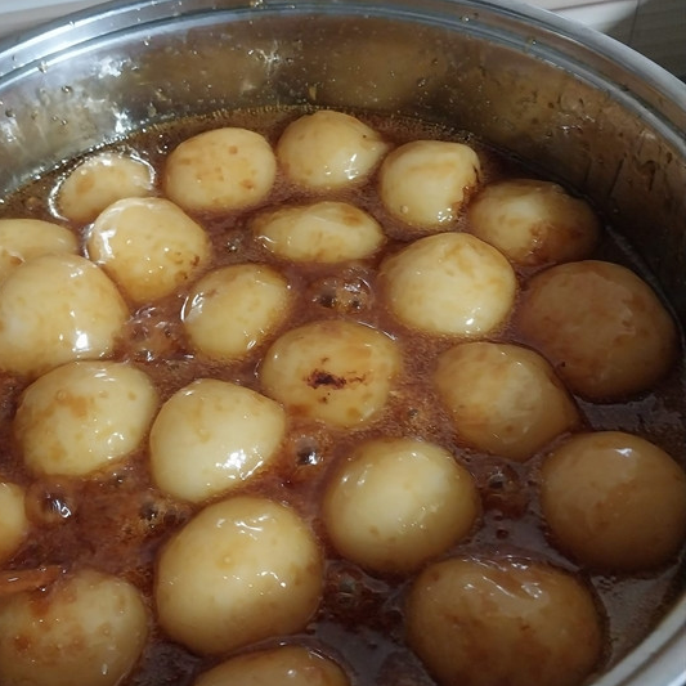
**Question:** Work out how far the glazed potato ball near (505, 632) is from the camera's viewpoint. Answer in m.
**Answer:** About 0.359 meters.

